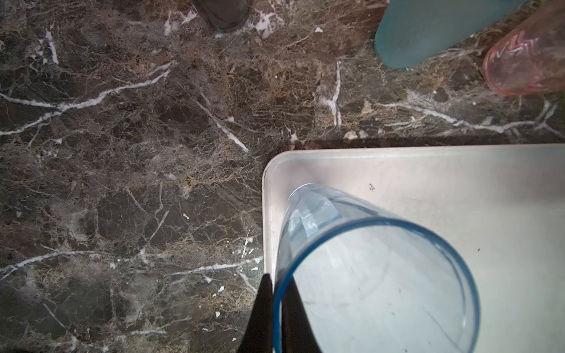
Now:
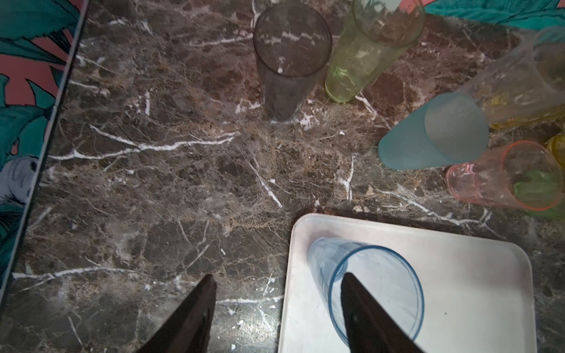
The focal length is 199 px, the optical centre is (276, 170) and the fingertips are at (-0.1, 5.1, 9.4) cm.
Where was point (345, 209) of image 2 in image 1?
[333, 138]
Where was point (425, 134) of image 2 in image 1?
out of view
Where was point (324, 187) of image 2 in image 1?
[301, 114]
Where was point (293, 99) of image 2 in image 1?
out of view
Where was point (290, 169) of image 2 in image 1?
[252, 99]
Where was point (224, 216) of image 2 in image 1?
[179, 175]
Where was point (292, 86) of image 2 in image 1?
out of view
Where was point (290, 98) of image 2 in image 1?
out of view
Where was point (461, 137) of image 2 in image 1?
out of view
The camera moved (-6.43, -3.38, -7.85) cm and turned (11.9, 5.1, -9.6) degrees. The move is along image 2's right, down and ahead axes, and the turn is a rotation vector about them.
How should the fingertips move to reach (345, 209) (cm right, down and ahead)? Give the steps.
In image 1: (333, 138)
Lens distortion: small
With the camera's turn undone = (333, 138) rotated by (-11.9, -5.1, 9.6) degrees = (315, 188)
Disparity in x = 315 − 345 = -30 px
Pixels from centre = 315 − 276 = 39 px
Depth = (focal length × move right − pixels from centre × move ahead) / disparity = (199 × (-6.43) − 39 × (-7.85)) / (-30) = (-1279.57 − (-306.15)) / (-30) = -973.42 / (-30) = 32.4 cm
Right of the camera ≈ 11.3 cm
Down from the camera ≈ 5.9 cm
Offset = (right, down, depth) − fingertips = (11.3, 5.9, 32.4) − (-0.1, 5.1, 9.4) = (11.4, 0.8, 23.0) cm
If I closed now, would that point be between the fingertips? no
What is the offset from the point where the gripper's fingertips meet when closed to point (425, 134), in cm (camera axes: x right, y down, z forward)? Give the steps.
In image 1: out of view, so can't triangulate
Depth ≈ 22.6 cm
Right of the camera ≈ 17.1 cm
Down from the camera ≈ -3.8 cm
Offset = (right, down, depth) − fingertips = (17.1, -3.8, 22.6) − (-0.1, 5.1, 9.4) = (17.2, -8.9, 13.2) cm
If I closed now, would that point be between the fingertips? no
